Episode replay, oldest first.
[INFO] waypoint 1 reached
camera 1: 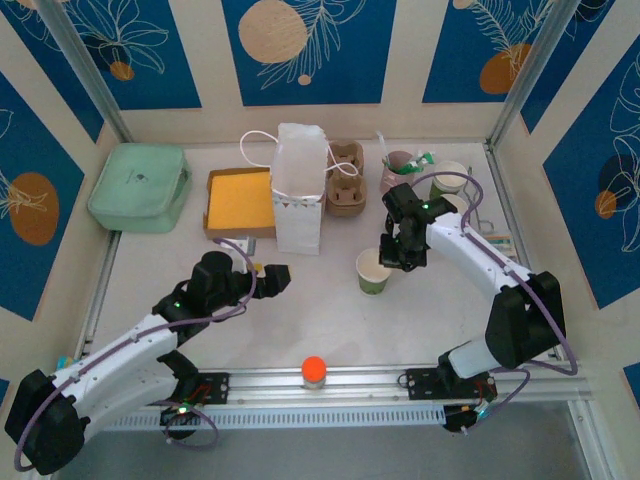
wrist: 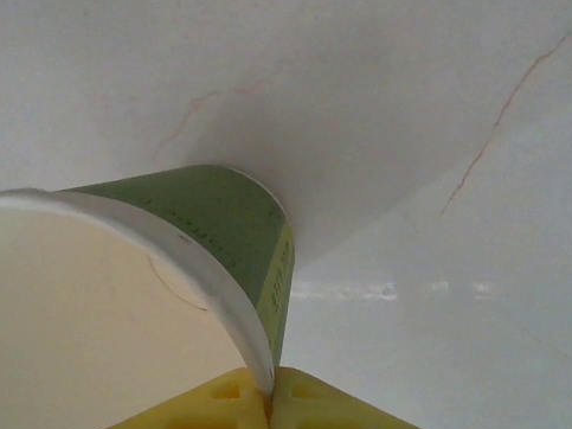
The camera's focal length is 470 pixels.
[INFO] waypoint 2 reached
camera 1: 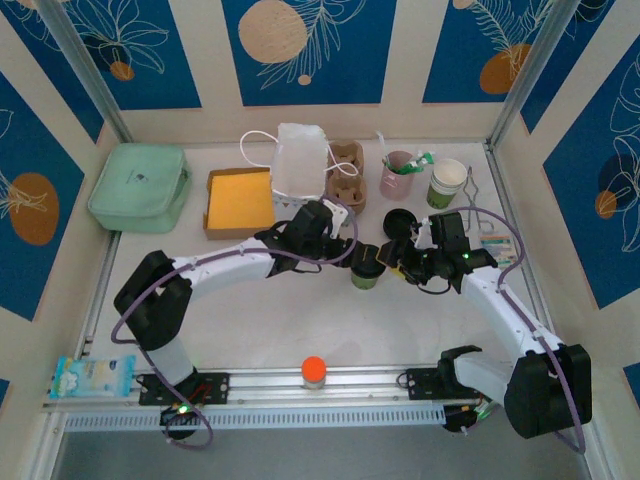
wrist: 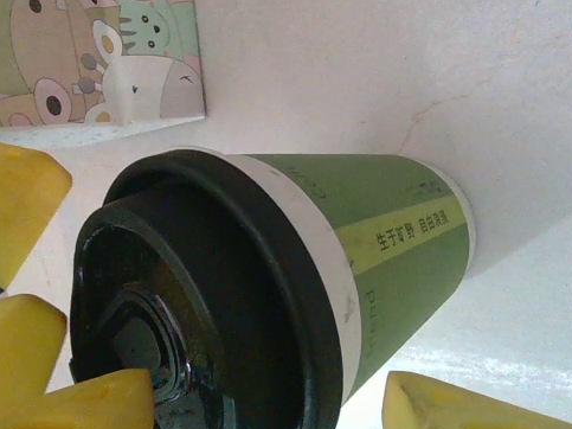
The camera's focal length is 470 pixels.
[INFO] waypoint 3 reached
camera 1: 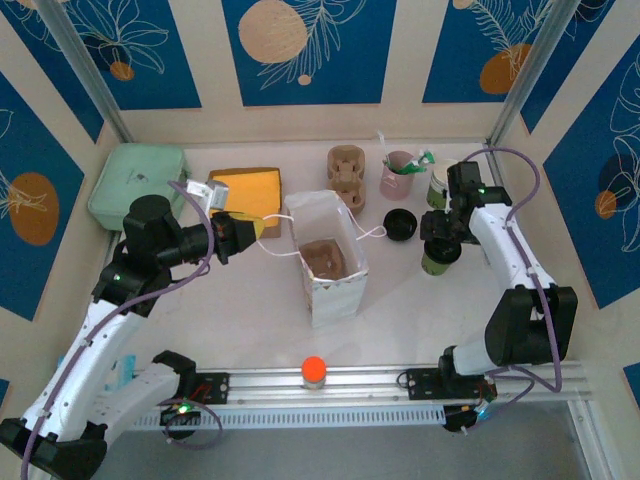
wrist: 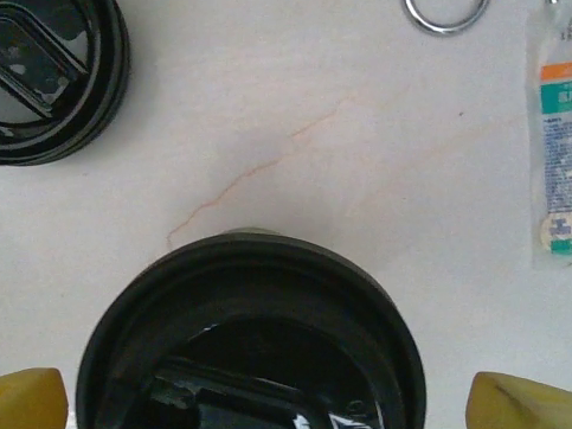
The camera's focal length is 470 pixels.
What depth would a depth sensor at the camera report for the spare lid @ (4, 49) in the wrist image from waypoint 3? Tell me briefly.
The spare lid @ (4, 49) in the wrist image from waypoint 3 sits about 17.8 cm away.

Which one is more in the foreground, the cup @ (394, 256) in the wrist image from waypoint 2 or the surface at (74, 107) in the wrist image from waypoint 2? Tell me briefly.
The cup @ (394, 256) in the wrist image from waypoint 2 is closest.

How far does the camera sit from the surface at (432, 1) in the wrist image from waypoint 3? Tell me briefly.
About 21.5 cm.

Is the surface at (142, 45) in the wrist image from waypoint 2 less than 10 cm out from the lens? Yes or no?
No

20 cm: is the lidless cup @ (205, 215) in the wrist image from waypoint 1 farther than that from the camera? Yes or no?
No

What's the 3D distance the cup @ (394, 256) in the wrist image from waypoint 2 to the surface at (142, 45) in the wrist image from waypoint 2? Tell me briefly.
Close to 18.7 cm.

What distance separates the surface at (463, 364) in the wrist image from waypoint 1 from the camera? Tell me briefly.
The surface at (463, 364) in the wrist image from waypoint 1 sits about 20.0 cm away.

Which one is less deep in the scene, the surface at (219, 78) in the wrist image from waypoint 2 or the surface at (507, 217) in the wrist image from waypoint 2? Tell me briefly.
Going with the surface at (507, 217) in the wrist image from waypoint 2.

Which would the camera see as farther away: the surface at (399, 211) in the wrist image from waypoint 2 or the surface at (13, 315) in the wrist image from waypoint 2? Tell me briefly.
It's the surface at (399, 211) in the wrist image from waypoint 2.

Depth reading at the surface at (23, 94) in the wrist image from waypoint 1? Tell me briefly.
I'd say 18.4 cm.

